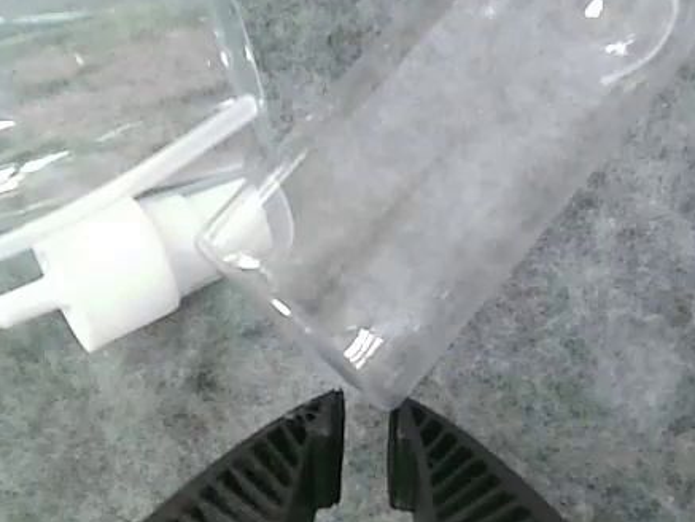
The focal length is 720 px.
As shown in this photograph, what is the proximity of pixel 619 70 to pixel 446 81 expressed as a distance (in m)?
0.034

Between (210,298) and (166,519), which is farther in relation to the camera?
(210,298)

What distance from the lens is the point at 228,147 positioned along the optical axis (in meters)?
0.147

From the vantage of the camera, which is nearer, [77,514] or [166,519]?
[166,519]

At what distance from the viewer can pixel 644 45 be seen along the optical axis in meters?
0.140

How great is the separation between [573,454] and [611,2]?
3.46 inches

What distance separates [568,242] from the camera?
0.451 ft

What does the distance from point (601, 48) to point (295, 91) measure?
6.1 cm

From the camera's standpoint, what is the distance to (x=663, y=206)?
13.5 centimetres

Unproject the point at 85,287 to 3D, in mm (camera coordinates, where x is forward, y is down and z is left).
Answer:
(124, 5, 44)

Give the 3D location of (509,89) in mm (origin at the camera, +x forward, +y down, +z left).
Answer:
(143, -34, -32)

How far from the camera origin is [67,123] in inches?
6.02

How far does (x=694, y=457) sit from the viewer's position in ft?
0.422

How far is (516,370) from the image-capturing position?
13.6 centimetres

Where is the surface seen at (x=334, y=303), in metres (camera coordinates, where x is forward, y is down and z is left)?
(0.141, 0.008, 0.002)

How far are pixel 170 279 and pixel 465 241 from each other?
0.183ft

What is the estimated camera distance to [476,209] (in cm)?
14.1

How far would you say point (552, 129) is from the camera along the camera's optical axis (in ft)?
0.461

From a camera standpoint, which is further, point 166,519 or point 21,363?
point 21,363

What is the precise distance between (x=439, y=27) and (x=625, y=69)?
0.037 m
